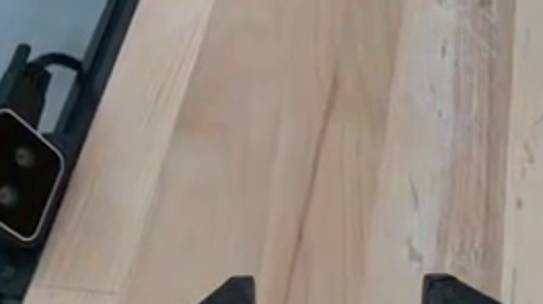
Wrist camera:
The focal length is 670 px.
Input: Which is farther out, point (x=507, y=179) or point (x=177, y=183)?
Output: point (x=177, y=183)
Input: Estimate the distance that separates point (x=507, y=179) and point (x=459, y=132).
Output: 2.7 centimetres
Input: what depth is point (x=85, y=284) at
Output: 26.5 centimetres
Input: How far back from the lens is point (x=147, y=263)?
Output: 26.2 centimetres
